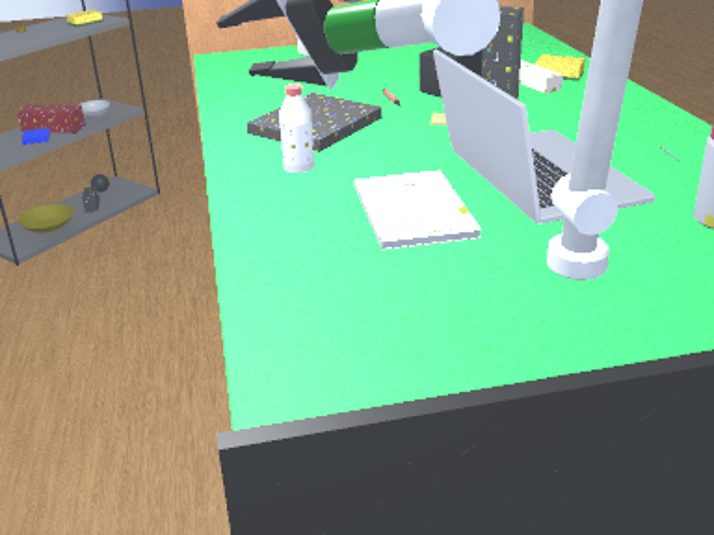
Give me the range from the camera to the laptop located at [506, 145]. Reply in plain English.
Approximately 1.20 m.

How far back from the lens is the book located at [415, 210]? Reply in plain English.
Looks like 1.23 m.

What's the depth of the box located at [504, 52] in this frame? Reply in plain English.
The box located at [504, 52] sits about 1.58 m away.

